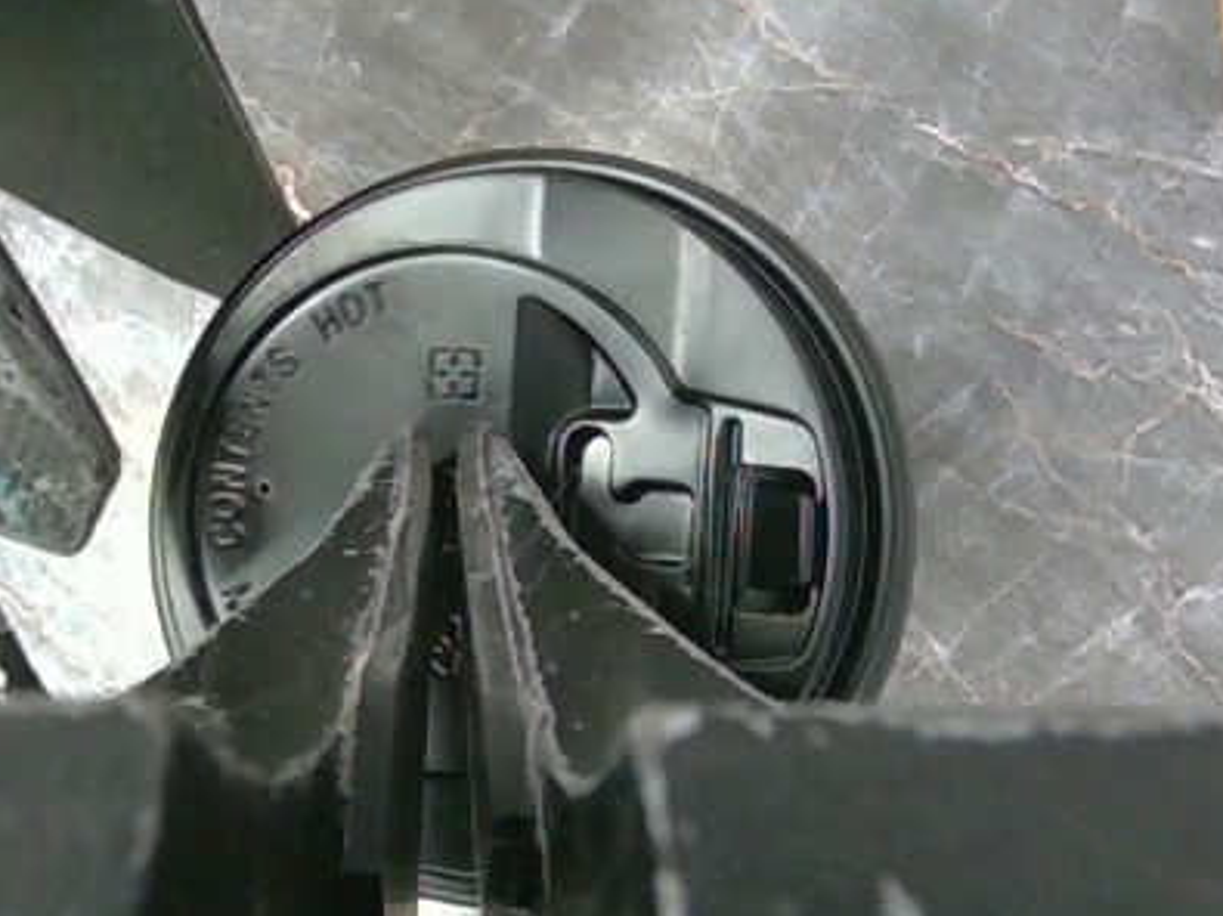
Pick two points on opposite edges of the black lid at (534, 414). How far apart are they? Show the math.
Real size ≈ 8.4 cm
Edge pixels: (181, 384), (903, 446)
Size in the image = √((903 − 181)² + (446 − 384)²) = 725 px
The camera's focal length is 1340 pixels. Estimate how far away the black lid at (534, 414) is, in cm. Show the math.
Depth = focal length × real size ÷ size in the image = 1340 × 8.4 ÷ 725 = 15.5 cm
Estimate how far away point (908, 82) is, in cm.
25.9
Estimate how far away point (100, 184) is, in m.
0.194
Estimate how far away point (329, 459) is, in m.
0.156
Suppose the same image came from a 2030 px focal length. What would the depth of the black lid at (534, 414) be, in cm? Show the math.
Depth = focal length × real size ÷ size in the image = 2030 × 8.4 ÷ 725 = 23.5 cm
